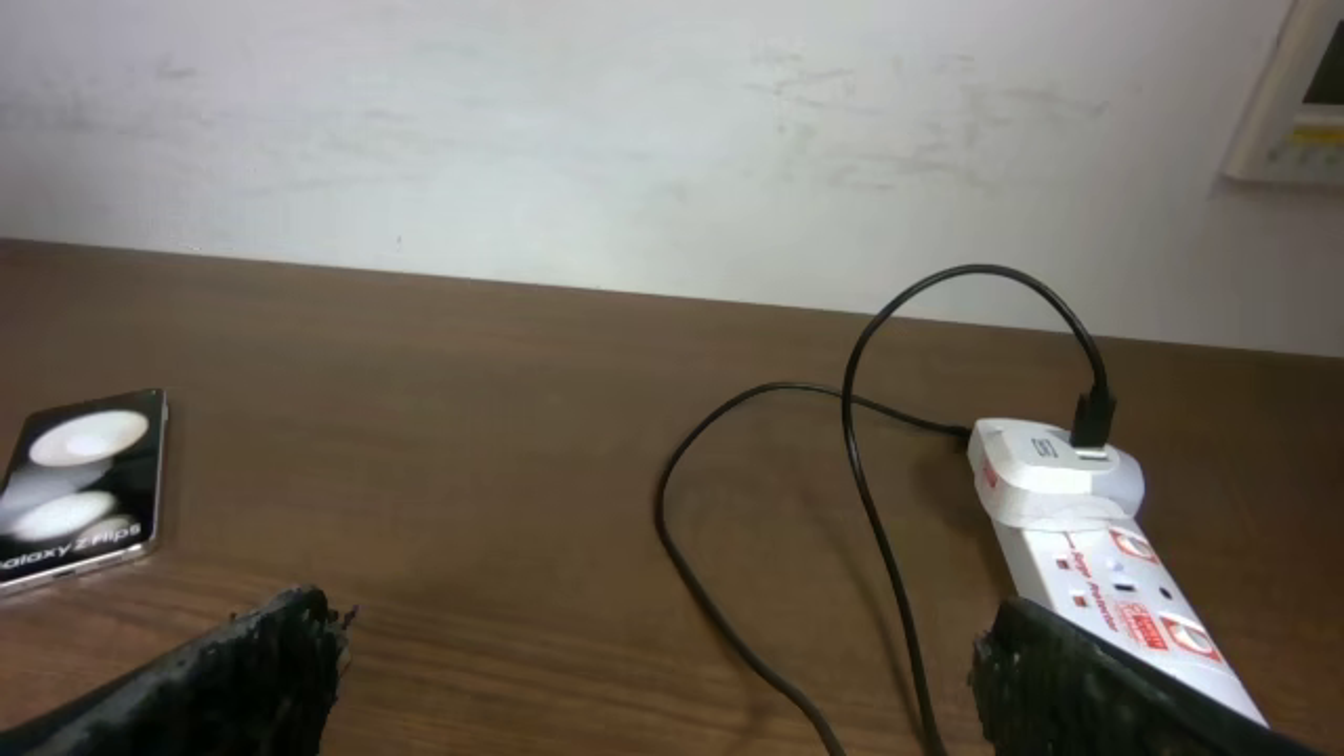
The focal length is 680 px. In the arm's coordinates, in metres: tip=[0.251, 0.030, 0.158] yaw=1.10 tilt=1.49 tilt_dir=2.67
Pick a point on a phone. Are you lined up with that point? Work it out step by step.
Phone: pixel (87, 463)
Spot straight below the gripper: below the picture
Gap right in the picture ≈ -0.327 m
Gap up in the picture ≈ 0.241 m
Picture right, in the arm's axes = (cos(yaw), sin(yaw)) = (cos(1.10), sin(1.10)) = (0.454, 0.891)
Picture up, in the arm's axes = (-sin(yaw), cos(yaw)) = (-0.891, 0.454)
Move = gap right × picture right + gap up × picture up = -0.327 × (0.454, 0.891) + 0.241 × (-0.891, 0.454) = (-0.363, -0.182) m
Goal = tip + move = (0.251, 0.030) + (-0.363, -0.182) = (-0.112, -0.152) m
Length of the move = √((-0.363)² + (-0.182)²) = 0.406 m
Lined up (within 0.02 m)? 0.406 ≥ 0.02, so no
